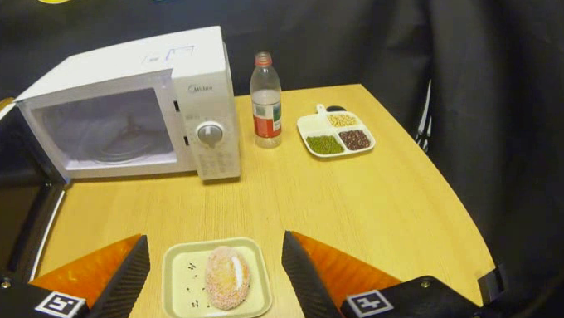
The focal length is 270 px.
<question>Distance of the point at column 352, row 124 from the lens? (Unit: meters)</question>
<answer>0.624 m.</answer>
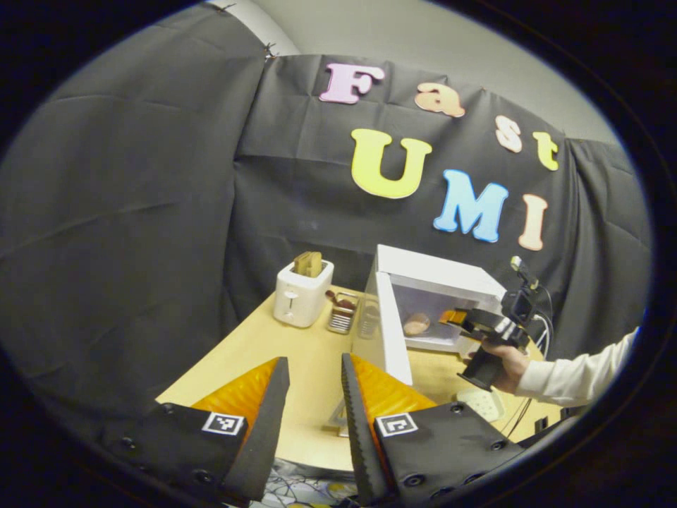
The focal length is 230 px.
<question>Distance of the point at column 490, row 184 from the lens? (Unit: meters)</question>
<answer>0.863 m.</answer>
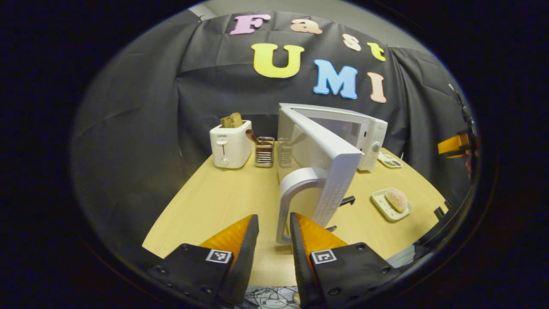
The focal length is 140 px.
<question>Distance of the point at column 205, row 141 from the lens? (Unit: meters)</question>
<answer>0.820 m.</answer>
